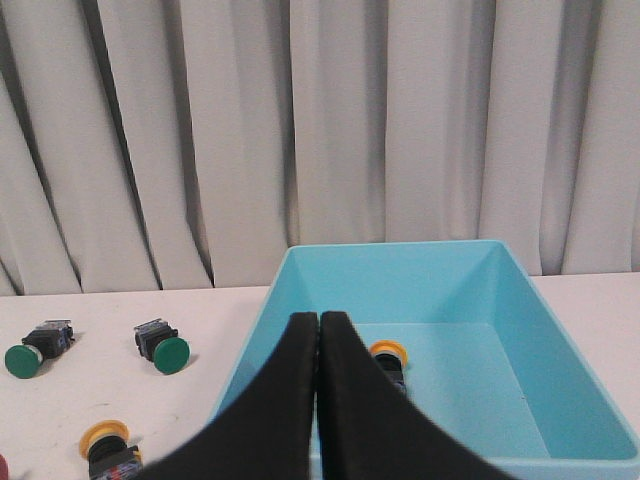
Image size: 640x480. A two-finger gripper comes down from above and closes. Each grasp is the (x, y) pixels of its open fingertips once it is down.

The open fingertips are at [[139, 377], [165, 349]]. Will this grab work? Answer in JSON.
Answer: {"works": false, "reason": "slips"}

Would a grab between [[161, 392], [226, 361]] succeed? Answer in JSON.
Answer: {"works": false, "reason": "misses"}

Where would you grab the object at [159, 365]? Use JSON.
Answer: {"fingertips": [[146, 377], [197, 349]]}

